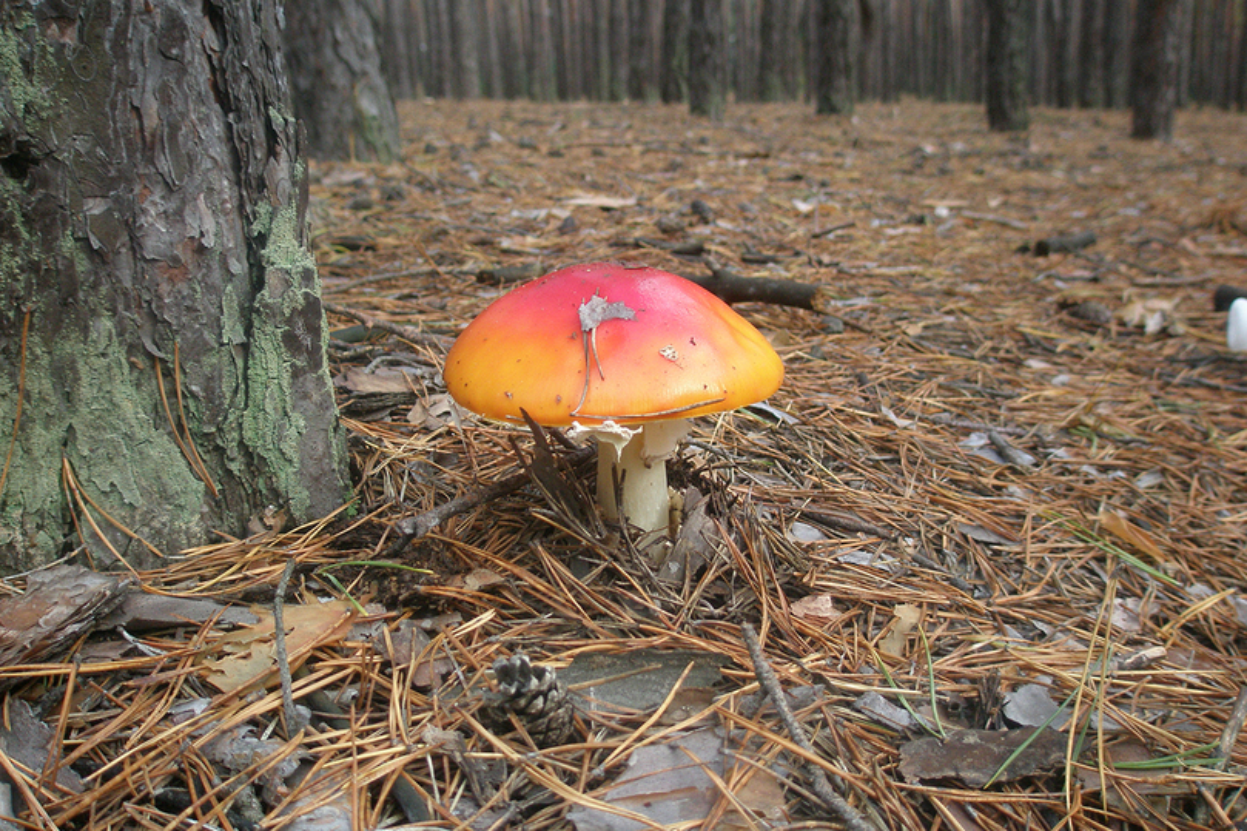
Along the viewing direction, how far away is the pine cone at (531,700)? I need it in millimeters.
291
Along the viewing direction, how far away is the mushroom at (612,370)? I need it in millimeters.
317
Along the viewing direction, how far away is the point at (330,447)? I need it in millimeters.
393
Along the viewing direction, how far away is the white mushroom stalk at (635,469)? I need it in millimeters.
380
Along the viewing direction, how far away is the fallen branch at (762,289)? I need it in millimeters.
632
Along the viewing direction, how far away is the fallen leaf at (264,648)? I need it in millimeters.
324
